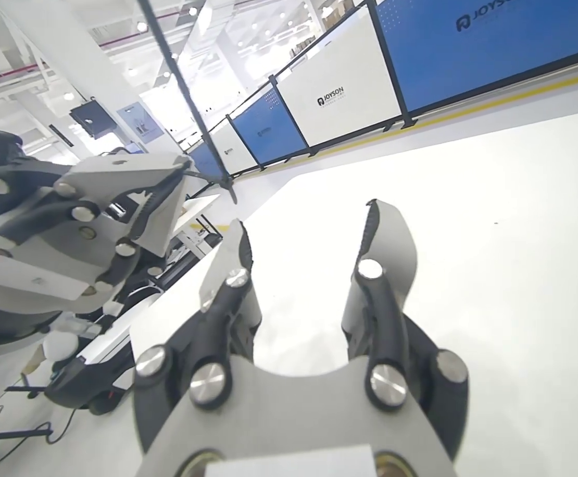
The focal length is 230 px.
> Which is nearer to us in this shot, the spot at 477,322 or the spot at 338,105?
the spot at 477,322
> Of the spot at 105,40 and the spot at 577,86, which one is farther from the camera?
the spot at 105,40
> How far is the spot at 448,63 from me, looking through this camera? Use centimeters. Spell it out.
one hundred thirty-four centimetres
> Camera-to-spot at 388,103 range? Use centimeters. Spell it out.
one hundred eighty-eight centimetres
